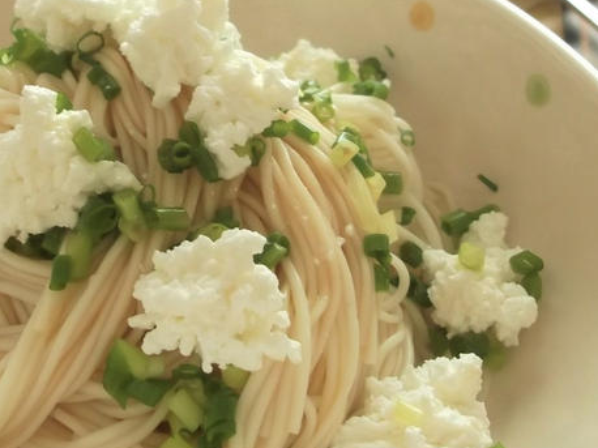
I need the width of the white cheese chunk at (x=214, y=303).
[1] 0.6 inches
[2] 0.4 inches
[3] 1.3 inches
[4] 0.9 inches
Answer:
[3] 1.3 inches
What's the range from the camera to the white cheese chunk at (x=214, y=303)?
[1] 5.8 inches
[2] 2.9 inches
[3] 11.3 inches
Answer:
[3] 11.3 inches
